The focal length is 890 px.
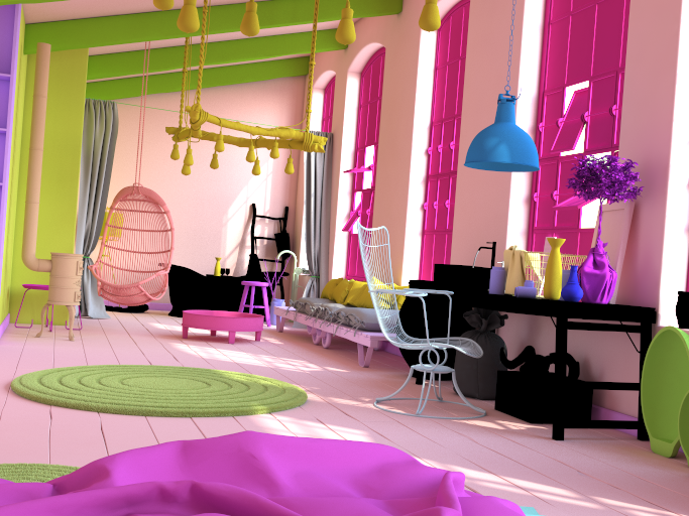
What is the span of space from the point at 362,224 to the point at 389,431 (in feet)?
22.1

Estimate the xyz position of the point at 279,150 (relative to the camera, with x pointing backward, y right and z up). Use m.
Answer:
(-14.14, -1.01, 1.69)

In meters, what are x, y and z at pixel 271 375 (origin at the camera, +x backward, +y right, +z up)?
(-7.16, -0.58, -0.94)

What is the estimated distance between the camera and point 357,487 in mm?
2334

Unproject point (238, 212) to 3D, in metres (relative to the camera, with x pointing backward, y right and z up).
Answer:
(-13.96, -1.64, 0.71)

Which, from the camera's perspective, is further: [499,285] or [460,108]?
[460,108]

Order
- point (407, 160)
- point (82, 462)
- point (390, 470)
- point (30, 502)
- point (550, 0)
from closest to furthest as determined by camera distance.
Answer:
point (30, 502), point (390, 470), point (82, 462), point (550, 0), point (407, 160)

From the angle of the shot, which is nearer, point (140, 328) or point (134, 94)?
point (140, 328)

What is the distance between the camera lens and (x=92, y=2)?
28.3 feet

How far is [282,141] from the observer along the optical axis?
31.7 feet

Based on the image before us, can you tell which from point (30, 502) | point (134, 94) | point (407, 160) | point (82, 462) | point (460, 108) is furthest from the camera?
point (134, 94)

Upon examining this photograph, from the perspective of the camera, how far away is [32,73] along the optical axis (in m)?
9.96

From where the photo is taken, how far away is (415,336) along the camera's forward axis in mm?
7495

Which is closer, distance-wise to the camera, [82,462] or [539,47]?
[82,462]

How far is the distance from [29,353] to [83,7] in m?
3.46

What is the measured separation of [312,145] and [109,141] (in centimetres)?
337

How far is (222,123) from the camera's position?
8961 mm

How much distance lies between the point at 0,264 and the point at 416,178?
4261mm

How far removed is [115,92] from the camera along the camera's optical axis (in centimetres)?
1321

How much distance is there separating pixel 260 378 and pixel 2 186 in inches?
120

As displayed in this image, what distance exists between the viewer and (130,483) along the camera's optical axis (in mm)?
2059

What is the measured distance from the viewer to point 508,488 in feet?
13.0

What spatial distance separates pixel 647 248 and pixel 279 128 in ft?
15.7
